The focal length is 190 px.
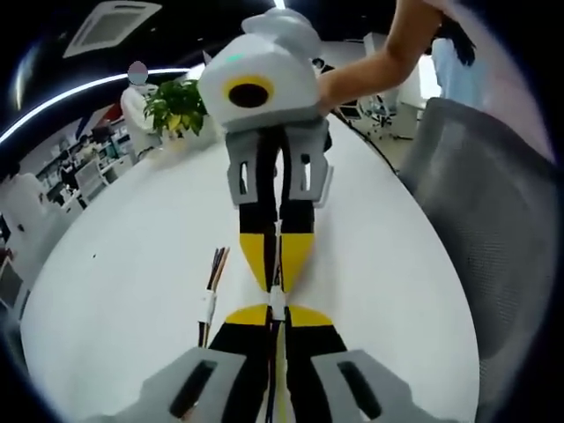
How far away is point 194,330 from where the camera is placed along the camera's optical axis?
13.4 cm

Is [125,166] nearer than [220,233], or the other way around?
[220,233]

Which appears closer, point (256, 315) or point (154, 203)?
point (256, 315)

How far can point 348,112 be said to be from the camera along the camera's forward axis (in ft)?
7.432

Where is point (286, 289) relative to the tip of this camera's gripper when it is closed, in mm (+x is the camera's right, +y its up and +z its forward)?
(7, -2, 7)

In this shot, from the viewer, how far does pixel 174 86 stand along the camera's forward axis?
0.459 m

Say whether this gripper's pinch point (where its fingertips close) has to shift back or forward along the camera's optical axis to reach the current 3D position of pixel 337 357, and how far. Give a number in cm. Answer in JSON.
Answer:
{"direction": "back", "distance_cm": 7.2}

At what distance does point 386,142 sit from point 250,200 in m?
3.289

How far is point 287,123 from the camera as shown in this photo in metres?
0.127

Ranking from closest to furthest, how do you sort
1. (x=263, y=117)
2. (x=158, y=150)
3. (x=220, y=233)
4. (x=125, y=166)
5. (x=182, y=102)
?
(x=263, y=117), (x=220, y=233), (x=182, y=102), (x=158, y=150), (x=125, y=166)

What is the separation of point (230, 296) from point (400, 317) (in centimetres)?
15.6

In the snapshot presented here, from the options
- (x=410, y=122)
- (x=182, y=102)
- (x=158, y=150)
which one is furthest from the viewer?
(x=410, y=122)

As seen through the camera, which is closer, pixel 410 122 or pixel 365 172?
pixel 365 172

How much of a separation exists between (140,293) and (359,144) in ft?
1.779

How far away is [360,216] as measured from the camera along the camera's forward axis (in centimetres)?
22.0

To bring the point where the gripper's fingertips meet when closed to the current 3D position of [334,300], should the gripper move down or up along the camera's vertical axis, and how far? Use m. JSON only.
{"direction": "down", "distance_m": 0.020}

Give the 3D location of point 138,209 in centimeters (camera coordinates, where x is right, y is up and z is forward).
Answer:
(-33.4, 2.2, 34.6)

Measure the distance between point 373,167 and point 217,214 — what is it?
292mm

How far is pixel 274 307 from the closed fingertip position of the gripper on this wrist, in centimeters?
1.3

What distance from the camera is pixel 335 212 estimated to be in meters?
0.234

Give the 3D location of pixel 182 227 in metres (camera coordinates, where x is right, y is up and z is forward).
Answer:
(-0.150, -0.014, 0.258)

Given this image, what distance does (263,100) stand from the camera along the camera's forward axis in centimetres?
9.5

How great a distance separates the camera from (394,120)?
2.697 meters

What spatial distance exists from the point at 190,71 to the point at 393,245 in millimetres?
6524

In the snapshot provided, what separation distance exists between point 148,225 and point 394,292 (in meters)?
0.382

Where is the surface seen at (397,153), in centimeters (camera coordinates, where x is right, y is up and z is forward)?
(170.7, 93.9, 219.8)

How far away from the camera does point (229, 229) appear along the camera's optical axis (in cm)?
23.9
